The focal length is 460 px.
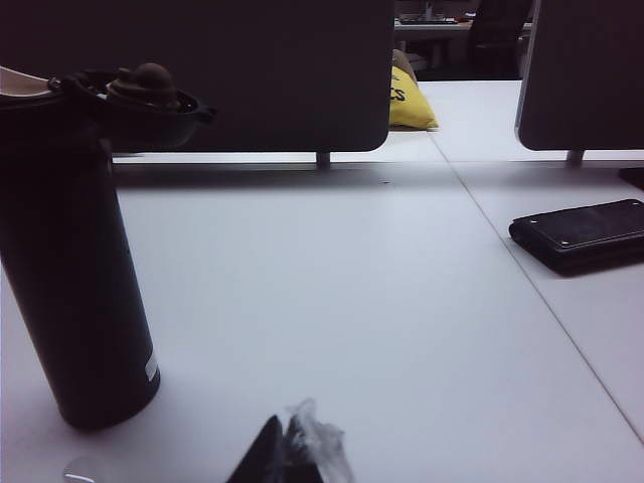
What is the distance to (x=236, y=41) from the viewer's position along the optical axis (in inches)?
24.60

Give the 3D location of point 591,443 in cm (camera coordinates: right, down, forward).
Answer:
(15.9, 12.3, 27.7)

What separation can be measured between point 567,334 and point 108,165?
349 mm

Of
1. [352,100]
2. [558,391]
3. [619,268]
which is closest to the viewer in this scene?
[558,391]

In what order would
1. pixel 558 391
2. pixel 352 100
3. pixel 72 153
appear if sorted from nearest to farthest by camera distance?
pixel 72 153
pixel 558 391
pixel 352 100

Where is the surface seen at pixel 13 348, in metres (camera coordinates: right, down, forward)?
(-0.243, 0.084, 0.355)

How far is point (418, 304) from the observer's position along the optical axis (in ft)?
1.310

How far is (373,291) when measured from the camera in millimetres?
417

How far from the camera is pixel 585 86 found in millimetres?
641

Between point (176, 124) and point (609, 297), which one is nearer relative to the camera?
point (176, 124)

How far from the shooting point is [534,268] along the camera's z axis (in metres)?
0.450

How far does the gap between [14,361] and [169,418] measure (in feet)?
0.463

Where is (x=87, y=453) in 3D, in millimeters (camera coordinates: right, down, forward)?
(-143, 127, 273)

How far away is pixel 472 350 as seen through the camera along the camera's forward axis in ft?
1.143

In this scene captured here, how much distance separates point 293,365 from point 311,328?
0.043 meters

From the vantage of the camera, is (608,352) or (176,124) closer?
(176,124)

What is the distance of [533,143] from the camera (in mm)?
688

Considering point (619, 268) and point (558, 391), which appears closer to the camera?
point (558, 391)

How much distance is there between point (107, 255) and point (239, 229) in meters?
0.274

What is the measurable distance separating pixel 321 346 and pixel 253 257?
155 mm

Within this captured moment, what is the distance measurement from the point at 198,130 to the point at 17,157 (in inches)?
19.71

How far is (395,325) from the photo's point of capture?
375mm

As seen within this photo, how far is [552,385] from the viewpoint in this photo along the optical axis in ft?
1.040
